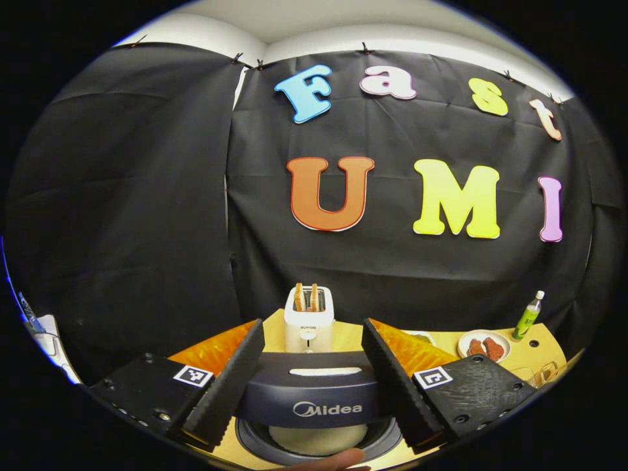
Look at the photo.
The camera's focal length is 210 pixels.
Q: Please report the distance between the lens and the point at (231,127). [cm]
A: around 75.7 cm
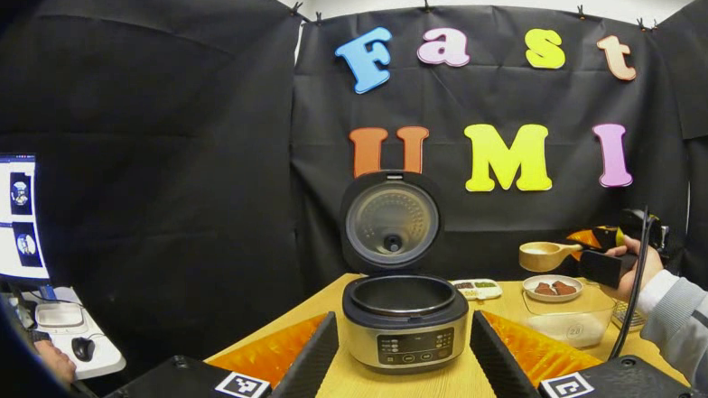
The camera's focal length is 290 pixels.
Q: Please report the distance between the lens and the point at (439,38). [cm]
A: around 102.2 cm
